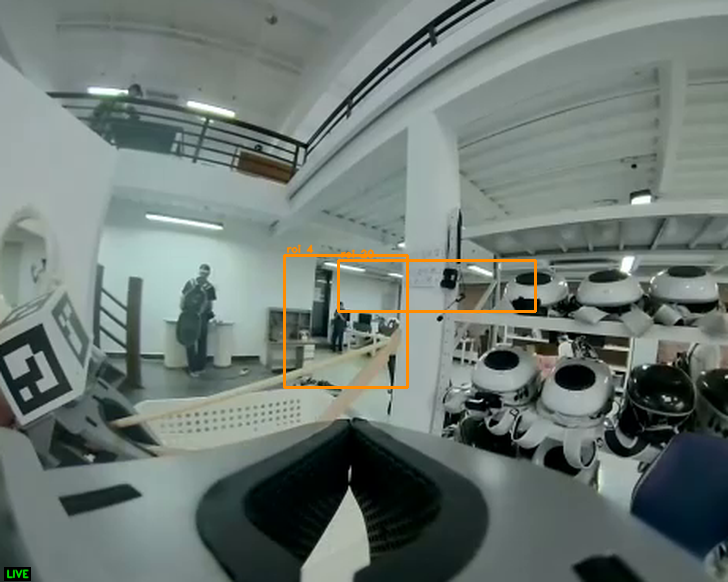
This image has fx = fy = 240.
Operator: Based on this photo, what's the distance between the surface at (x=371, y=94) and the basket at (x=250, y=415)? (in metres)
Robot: ~2.84 m
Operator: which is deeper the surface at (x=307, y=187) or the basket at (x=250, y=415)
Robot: It would be the surface at (x=307, y=187).
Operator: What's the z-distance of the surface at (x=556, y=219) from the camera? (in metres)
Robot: Around 0.81 m.
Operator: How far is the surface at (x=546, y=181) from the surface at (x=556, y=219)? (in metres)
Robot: Close to 1.85 m.
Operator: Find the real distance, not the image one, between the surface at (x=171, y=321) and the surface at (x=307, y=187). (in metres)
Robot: Estimated: 2.71 m.
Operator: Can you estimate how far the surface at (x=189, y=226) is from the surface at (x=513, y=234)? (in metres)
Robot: Estimated: 4.29 m.
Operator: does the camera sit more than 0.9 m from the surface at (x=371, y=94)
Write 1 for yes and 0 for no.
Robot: 1
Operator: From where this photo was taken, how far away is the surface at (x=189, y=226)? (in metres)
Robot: That's 3.30 m.
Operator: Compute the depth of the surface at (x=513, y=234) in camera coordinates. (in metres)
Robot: That's 1.03 m.
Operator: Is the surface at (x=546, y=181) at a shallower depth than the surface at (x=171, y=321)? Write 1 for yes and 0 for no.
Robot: 1
